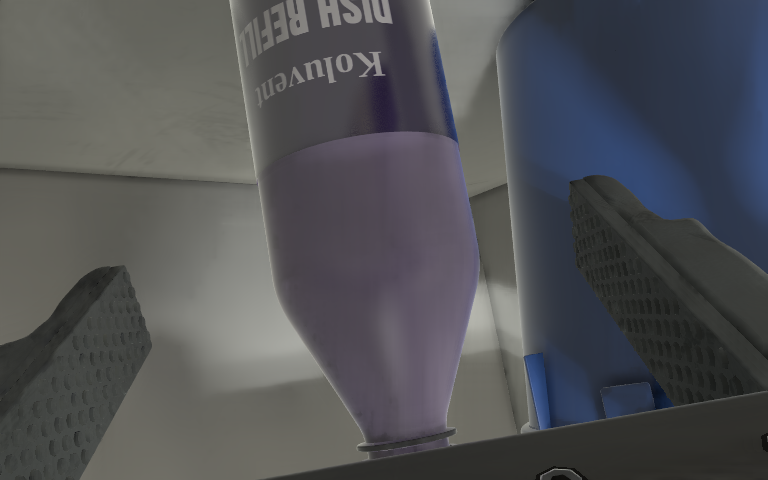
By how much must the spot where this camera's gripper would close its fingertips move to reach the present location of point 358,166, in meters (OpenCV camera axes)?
(0.001, -0.027, 0.021)

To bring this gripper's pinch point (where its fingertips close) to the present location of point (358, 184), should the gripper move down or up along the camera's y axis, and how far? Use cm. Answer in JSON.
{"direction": "up", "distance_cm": 2.2}

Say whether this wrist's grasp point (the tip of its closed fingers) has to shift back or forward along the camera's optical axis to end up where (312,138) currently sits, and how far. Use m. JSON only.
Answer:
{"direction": "forward", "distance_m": 0.025}

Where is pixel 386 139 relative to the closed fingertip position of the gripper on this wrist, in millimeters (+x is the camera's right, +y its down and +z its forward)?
(8, -35, 24)

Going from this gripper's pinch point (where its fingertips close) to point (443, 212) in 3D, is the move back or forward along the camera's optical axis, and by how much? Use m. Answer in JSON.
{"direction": "forward", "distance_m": 0.027}

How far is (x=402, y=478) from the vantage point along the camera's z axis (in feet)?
0.234

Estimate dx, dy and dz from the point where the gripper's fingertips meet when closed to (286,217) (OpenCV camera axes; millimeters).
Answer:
(-21, -13, 28)

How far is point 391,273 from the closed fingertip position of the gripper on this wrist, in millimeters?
19

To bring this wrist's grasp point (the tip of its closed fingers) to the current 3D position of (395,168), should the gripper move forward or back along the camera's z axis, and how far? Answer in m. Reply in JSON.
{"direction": "forward", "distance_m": 0.022}

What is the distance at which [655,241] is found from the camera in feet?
0.444

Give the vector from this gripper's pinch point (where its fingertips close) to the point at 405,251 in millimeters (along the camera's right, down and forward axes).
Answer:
(14, -3, 18)

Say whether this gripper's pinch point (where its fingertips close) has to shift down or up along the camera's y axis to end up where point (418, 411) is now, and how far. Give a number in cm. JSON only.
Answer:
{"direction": "down", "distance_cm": 4.3}

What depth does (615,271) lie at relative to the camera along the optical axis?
0.487 ft

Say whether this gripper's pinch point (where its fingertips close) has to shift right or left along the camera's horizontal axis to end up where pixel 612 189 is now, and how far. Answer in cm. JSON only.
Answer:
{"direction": "right", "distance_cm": 5.9}

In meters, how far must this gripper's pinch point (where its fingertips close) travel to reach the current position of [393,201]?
0.028

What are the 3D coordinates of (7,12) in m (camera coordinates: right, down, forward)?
(-0.157, -0.095, 0.306)

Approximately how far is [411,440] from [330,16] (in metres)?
0.125

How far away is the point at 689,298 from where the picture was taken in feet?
0.378

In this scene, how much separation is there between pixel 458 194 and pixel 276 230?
0.182 ft
